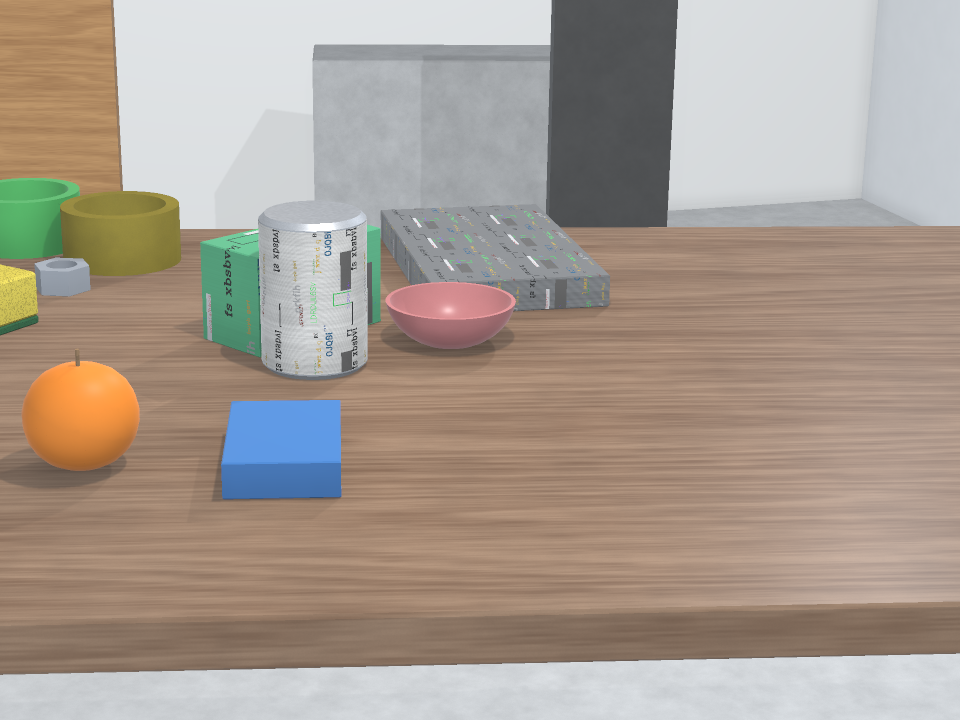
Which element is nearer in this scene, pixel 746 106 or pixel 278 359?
pixel 278 359

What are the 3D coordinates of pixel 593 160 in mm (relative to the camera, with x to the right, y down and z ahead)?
(247, -435, 3887)

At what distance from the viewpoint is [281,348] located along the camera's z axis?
121.6 centimetres

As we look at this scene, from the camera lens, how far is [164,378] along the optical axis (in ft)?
4.00

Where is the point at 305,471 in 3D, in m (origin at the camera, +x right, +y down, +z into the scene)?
(-0.100, 0.064, 1.022)

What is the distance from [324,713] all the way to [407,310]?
137.6cm

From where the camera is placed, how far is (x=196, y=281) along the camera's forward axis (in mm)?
1445

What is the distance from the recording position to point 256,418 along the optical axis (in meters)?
1.08

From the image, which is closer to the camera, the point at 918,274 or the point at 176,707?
the point at 918,274

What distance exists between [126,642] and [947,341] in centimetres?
70.0

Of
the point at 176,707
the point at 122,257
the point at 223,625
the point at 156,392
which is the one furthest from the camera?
the point at 176,707

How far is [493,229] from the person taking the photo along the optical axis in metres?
1.51

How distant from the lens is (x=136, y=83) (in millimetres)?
4865

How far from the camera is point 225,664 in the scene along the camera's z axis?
35.14 inches

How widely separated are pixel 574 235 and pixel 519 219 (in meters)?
0.07

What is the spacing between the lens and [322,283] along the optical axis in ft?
3.93

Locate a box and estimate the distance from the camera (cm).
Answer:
[282, 450], 103.6 cm

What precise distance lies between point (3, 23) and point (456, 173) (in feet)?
3.89
